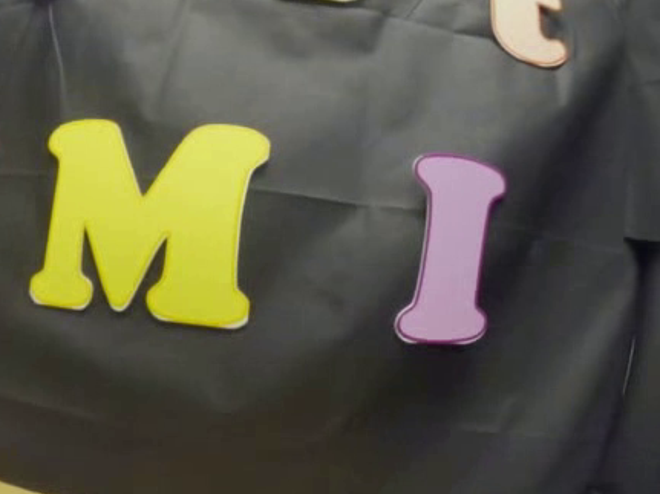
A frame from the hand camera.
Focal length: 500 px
does the camera sit more than 0.3 m from pixel (178,294)

Yep

Find the real distance, not the image one, between the black cloth wall @ (299,395) and pixel (380,493). Round it.

0.26 m

How far does the camera sit from pixel (625,280)? Round it.

0.86 m

i need the depth for the black cloth wall @ (299,395)
Round it.

0.67 m

